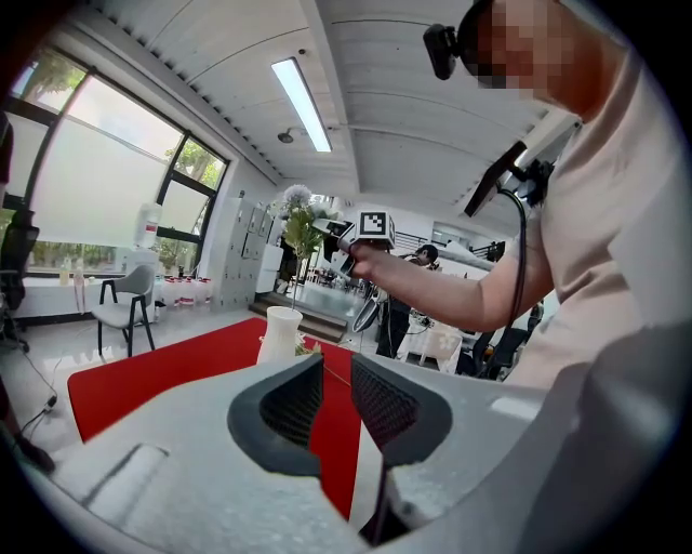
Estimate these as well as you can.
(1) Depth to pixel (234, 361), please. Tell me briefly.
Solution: About 1.4 ft from the camera.
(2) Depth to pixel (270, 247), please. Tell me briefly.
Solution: About 10.3 ft from the camera.
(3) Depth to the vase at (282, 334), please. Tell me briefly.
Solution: About 1.1 ft from the camera.
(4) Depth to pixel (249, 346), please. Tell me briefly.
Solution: About 1.8 ft from the camera.
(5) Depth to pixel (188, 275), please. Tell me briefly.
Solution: About 7.4 ft from the camera.
